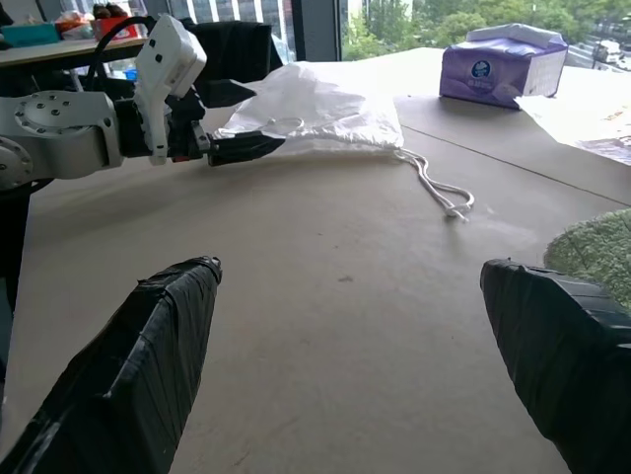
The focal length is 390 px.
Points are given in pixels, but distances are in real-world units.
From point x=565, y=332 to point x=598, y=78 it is 26 in.
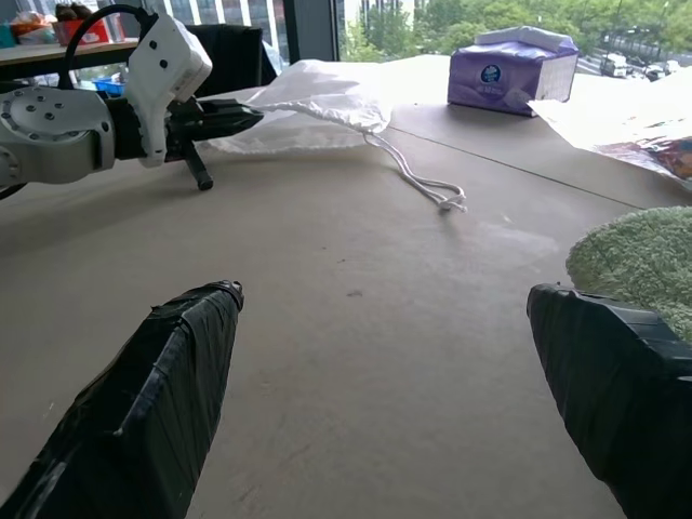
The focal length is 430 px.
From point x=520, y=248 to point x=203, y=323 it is 9 in.
